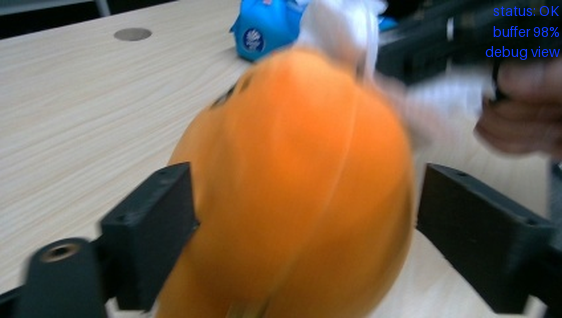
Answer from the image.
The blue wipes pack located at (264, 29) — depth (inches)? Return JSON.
{"value_in": 13.2}
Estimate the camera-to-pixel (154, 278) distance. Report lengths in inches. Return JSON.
{"value_in": 2.6}
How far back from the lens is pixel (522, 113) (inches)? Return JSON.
{"value_in": 6.3}
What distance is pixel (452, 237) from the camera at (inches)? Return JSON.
{"value_in": 3.3}
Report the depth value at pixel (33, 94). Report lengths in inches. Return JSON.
{"value_in": 11.3}
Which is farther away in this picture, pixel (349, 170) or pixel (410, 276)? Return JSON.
{"value": "pixel (410, 276)"}
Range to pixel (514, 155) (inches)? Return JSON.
{"value_in": 7.1}
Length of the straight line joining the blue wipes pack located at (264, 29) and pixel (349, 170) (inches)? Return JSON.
{"value_in": 11.4}
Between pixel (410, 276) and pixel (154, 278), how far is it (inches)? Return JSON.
{"value_in": 6.7}
